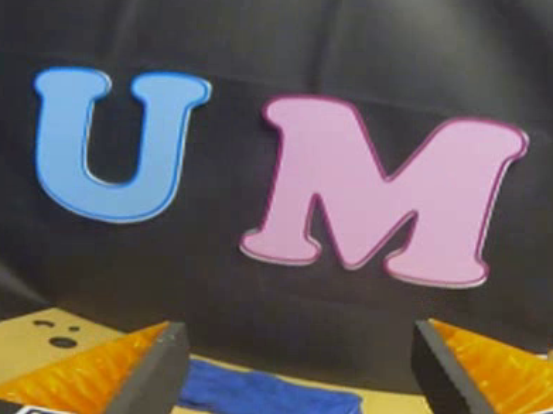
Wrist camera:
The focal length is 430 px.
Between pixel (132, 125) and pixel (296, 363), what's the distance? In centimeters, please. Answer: 54.3
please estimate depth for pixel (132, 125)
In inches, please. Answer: 26.8
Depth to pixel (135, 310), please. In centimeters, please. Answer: 76.2
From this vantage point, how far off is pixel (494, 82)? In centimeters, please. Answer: 53.3
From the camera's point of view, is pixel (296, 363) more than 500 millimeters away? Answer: yep
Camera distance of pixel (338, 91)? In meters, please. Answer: 0.589
